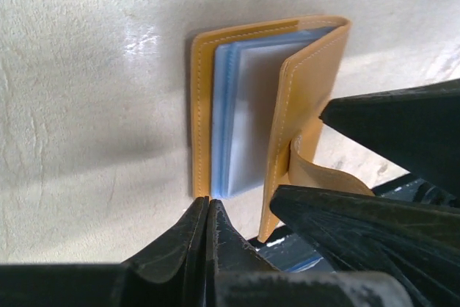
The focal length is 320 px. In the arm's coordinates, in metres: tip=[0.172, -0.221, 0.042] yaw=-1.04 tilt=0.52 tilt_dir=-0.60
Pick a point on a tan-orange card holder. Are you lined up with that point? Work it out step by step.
Tan-orange card holder: at (308, 72)
Spot straight below the gripper: (180, 162)
Gap right in the image ≈ 0.043 m
Gap up in the image ≈ 0.059 m
Image right, in the arm's axes = (cos(yaw), sin(yaw)) = (cos(-1.04), sin(-1.04)) = (0.506, -0.862)
Image up, in the arm's axes = (-sin(yaw), cos(yaw)) = (0.862, 0.506)
Move = gap right * image right + gap up * image up = 0.043 * (0.506, -0.862) + 0.059 * (0.862, 0.506) = (0.073, -0.007) m
Target = tip + move = (0.172, -0.221) + (0.073, -0.007) = (0.245, -0.228) m
Distance to move = sqrt(0.073^2 + (-0.007)^2) = 0.073 m
Lined up (within 0.02 m)? 0.073 >= 0.02, so no
